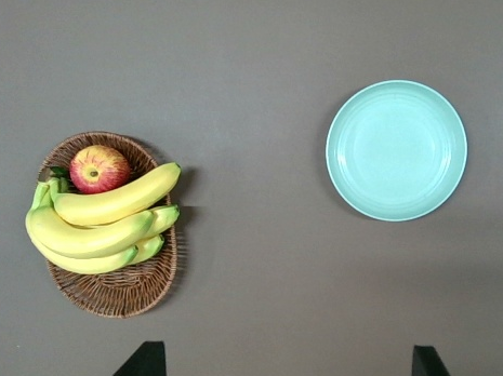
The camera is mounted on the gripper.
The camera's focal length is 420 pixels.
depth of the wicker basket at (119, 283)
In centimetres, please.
65.4 centimetres.
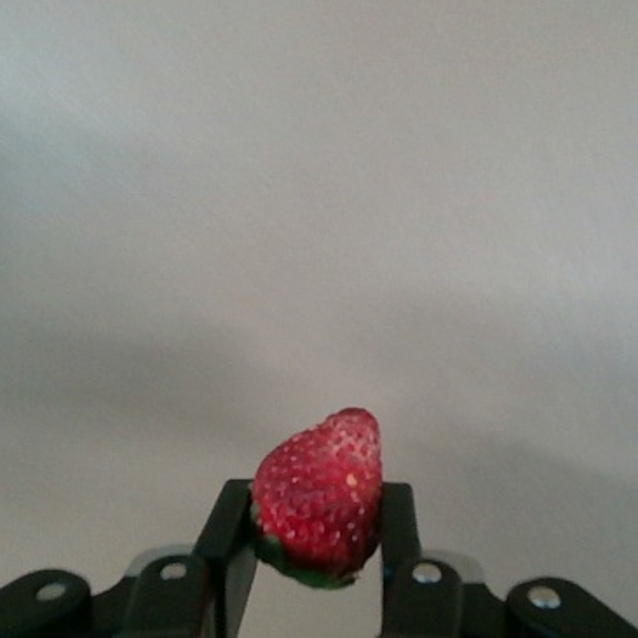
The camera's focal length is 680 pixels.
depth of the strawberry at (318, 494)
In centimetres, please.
13.8 centimetres.
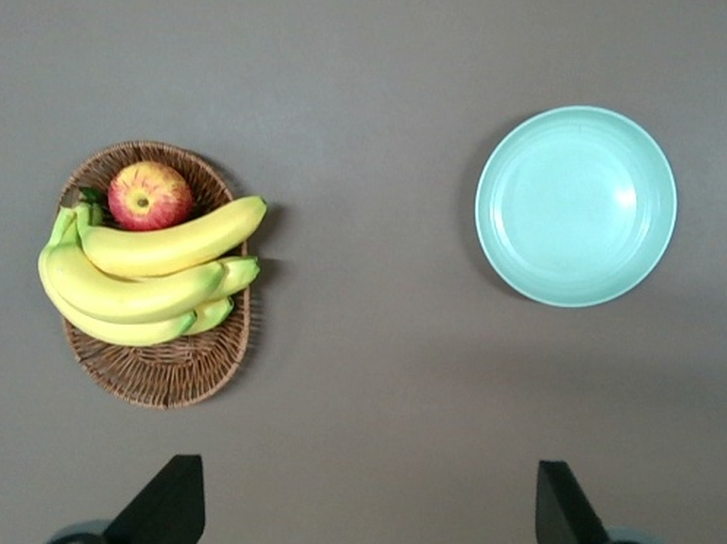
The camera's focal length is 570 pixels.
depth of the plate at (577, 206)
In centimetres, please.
58.2 centimetres.
